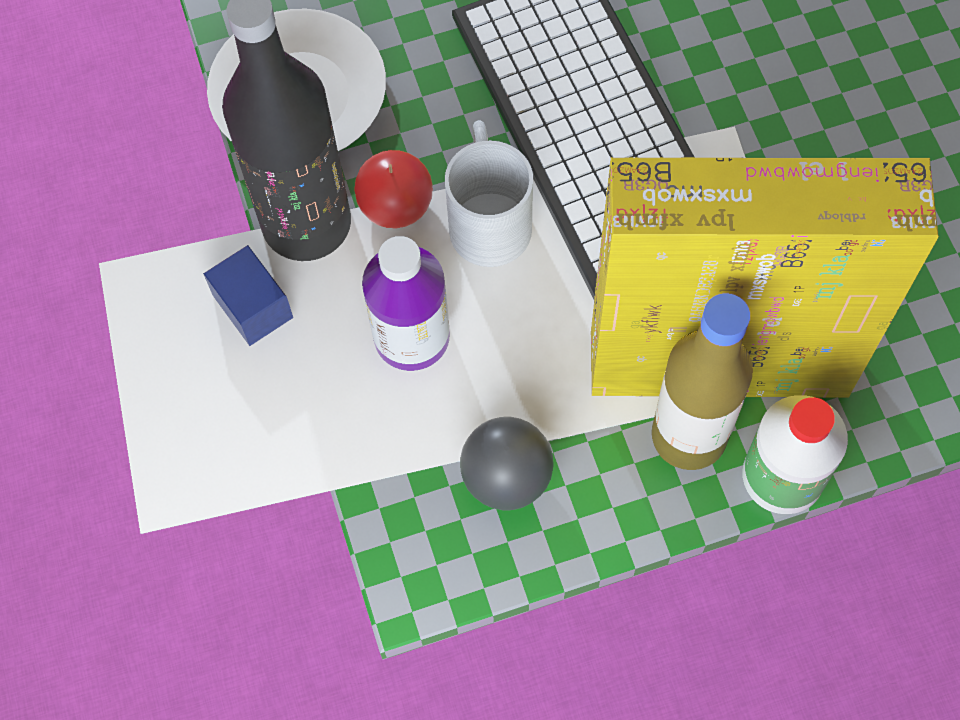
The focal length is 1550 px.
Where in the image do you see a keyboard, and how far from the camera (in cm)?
[570,103], 131.9 cm

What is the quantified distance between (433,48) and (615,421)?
1.247ft

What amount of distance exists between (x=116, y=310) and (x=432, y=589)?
13.82 inches

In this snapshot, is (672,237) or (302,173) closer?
(672,237)

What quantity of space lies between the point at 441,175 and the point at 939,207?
1.369 ft

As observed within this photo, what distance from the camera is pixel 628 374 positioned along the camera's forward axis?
1192 millimetres

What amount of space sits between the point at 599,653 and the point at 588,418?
92.5cm

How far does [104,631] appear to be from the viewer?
6.919 ft

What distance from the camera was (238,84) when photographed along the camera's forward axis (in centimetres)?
109.0

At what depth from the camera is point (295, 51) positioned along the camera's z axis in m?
1.362

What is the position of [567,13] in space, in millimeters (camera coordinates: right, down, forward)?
(76, -303, 1357)

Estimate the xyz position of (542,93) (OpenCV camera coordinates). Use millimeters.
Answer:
(53, -227, 1324)

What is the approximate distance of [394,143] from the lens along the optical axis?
1.330m

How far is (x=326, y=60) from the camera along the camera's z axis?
135.8 cm

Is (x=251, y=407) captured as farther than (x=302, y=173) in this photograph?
Yes

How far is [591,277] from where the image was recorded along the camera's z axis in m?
1.261

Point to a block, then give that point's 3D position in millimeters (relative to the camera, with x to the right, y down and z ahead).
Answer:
(248, 295), at (-183, -51, 1227)

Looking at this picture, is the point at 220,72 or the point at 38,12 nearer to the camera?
the point at 220,72

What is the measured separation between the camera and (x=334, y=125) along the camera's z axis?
133.1 centimetres
